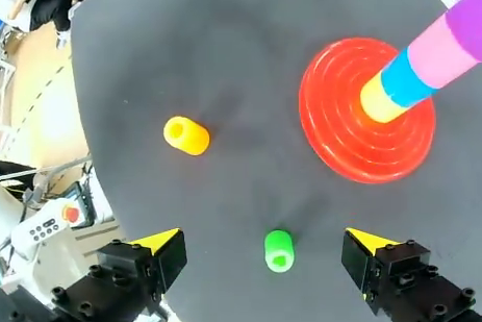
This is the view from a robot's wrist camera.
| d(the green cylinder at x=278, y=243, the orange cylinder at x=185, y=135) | 124mm. |
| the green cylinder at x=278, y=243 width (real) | 24mm. |
